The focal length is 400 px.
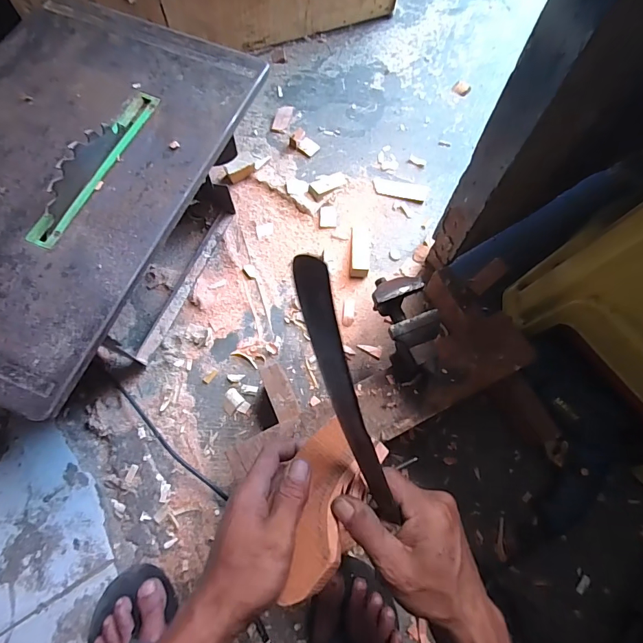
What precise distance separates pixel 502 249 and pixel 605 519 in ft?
1.372

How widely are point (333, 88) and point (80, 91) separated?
0.491 metres

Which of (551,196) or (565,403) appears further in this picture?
(551,196)

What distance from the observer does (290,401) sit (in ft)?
1.735

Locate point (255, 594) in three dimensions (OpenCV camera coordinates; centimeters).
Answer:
(-4.5, 18.7, 27.2)

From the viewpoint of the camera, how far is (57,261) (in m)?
0.414

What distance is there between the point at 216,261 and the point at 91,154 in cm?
26.8

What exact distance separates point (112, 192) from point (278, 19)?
2.006 feet

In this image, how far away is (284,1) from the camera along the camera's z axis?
78.9 cm

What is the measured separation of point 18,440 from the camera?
57.5 cm

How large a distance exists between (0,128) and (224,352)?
394 mm

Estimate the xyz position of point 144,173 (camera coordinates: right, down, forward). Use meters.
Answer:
(-0.202, -0.169, 0.453)

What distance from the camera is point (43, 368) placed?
0.377m

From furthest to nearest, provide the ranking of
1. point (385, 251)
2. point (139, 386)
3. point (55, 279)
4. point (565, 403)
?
point (385, 251), point (139, 386), point (565, 403), point (55, 279)

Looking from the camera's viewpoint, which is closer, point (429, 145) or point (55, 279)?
point (55, 279)

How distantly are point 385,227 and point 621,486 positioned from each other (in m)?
0.520

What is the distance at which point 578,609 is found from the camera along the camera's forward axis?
508 millimetres

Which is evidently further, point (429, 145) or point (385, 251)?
point (429, 145)

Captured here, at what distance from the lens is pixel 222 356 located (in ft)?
2.074

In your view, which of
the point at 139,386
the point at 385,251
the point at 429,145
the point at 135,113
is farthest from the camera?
the point at 429,145

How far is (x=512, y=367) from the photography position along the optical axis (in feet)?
1.658

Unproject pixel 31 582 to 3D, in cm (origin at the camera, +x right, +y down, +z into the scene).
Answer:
(-37.6, 33.9, 51.4)

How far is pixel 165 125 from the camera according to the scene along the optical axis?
18.79 inches
